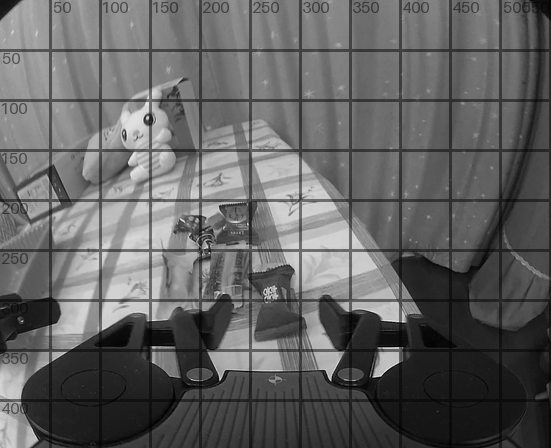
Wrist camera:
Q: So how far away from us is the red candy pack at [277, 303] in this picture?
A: 21.5 centimetres
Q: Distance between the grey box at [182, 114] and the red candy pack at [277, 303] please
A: 50.4 centimetres
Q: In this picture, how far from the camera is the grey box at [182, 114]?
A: 51.7 centimetres
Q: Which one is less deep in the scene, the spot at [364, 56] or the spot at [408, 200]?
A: the spot at [364, 56]
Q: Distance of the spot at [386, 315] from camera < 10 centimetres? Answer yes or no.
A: no
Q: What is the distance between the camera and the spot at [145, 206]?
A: 42.8 centimetres
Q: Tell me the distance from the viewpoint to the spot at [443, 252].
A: 106.8 centimetres
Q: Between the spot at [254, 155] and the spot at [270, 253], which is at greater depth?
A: the spot at [254, 155]
